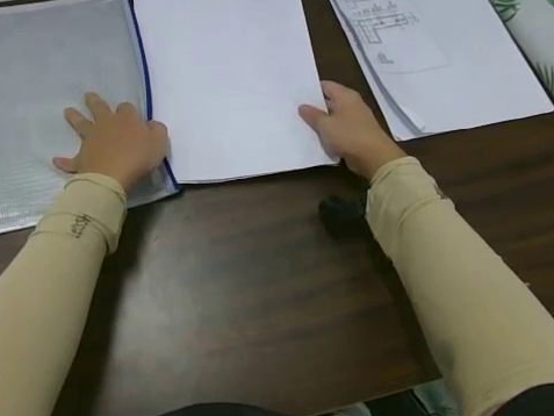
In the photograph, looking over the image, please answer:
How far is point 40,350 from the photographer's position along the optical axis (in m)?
0.380

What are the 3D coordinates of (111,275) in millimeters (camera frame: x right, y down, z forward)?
(-171, 76, 571)

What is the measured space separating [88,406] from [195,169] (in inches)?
10.73

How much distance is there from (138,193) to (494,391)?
0.377m

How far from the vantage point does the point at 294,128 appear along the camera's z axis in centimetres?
62.5

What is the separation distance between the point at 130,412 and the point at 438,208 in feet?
1.131

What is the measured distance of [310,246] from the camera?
0.617 meters

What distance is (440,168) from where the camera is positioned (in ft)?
2.214

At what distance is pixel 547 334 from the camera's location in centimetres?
43.1

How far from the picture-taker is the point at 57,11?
25.94 inches

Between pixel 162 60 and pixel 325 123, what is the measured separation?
21.8cm

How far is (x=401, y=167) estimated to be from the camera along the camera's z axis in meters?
0.529

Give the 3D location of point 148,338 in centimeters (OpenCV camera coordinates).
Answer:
(-12.7, 14.1, 55.4)

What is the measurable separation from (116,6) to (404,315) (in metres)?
0.530

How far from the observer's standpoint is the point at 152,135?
21.50 inches

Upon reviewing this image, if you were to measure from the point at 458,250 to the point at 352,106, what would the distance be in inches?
8.55

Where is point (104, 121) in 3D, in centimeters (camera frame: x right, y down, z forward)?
(-18.3, -10.1, 57.0)

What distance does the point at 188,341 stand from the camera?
0.557 meters
